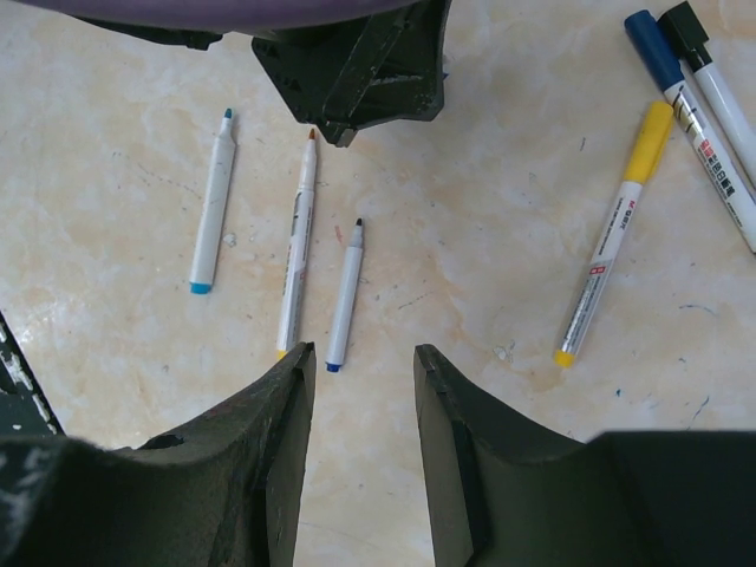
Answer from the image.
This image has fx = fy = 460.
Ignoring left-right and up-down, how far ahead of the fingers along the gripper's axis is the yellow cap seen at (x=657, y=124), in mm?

129 mm.

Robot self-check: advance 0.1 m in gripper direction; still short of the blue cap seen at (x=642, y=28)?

Yes.

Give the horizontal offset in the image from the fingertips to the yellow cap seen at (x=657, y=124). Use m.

Right 0.144 m.

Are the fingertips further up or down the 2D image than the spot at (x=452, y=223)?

Down.

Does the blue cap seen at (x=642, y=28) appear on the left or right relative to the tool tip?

Right.

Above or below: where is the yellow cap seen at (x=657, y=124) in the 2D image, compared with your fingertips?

Above.

